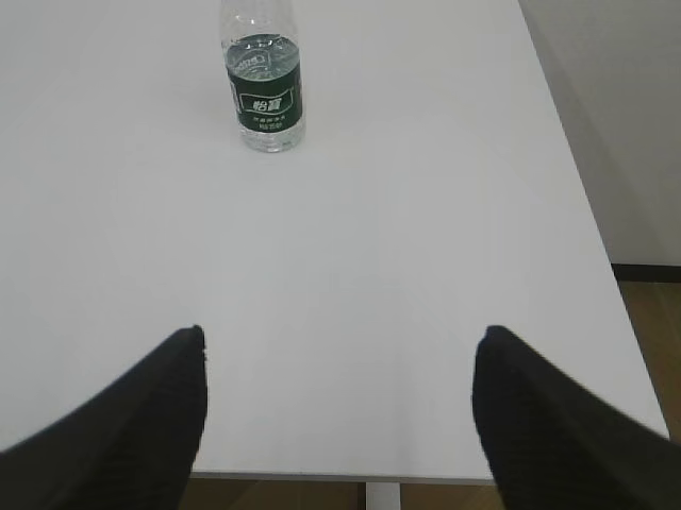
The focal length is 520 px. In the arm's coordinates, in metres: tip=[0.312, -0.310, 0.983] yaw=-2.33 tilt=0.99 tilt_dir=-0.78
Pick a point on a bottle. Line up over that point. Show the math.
Bottle: at (259, 34)
Spot straight below the gripper: (318, 477)
Gap right in the image ~ -0.048 m
Gap up in the image ~ 0.284 m
Image right, in the arm's axes = (cos(yaw), sin(yaw)) = (cos(-2.33), sin(-2.33)) = (-0.688, -0.725)
Image up, in the arm's axes = (-sin(yaw), cos(yaw)) = (0.725, -0.688)
Move = gap right * image right + gap up * image up = -0.048 * (-0.688, -0.725) + 0.284 * (0.725, -0.688) = (0.239, -0.161) m
Goal = tip + move = (0.312, -0.310) + (0.239, -0.161) = (0.551, -0.471) m
Distance to move = sqrt(0.239**2 + (-0.161)**2) = 0.288 m
Lined up before the move (within 0.02 m)? 0.288 >= 0.02, so no
